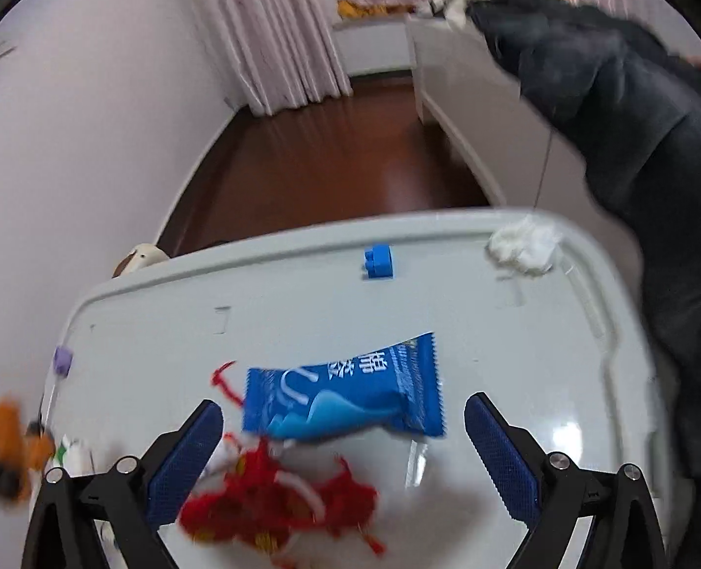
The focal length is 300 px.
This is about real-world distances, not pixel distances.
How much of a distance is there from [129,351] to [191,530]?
0.19m

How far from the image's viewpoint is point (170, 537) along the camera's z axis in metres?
0.13

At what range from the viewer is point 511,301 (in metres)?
0.18

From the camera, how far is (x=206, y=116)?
116.7 cm

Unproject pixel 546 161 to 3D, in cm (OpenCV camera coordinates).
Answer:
(26.8, -17.8, 32.9)

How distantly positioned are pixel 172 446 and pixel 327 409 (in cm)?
8.6

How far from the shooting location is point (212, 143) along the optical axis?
3.974 feet

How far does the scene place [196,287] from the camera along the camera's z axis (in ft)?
0.84

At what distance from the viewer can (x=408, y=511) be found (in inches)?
4.97

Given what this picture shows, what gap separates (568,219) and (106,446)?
575 mm

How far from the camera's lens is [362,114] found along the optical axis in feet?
4.12

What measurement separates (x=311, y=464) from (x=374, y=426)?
0.04 metres

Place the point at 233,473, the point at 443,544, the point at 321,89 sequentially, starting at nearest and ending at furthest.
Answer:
the point at 443,544, the point at 233,473, the point at 321,89

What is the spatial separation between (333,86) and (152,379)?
64.39 inches

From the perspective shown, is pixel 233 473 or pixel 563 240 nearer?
pixel 233 473

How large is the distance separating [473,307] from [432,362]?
57mm

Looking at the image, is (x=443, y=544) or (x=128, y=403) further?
(x=128, y=403)

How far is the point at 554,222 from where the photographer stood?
0.20 m

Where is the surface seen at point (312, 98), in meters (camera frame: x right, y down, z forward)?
(-0.199, -1.025, 1.420)

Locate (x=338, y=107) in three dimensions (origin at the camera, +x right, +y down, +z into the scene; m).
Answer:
(-0.057, -0.925, 1.372)

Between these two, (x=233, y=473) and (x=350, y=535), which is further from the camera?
(x=233, y=473)

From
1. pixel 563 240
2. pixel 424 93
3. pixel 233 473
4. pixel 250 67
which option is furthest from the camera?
pixel 250 67

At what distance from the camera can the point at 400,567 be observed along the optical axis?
106mm
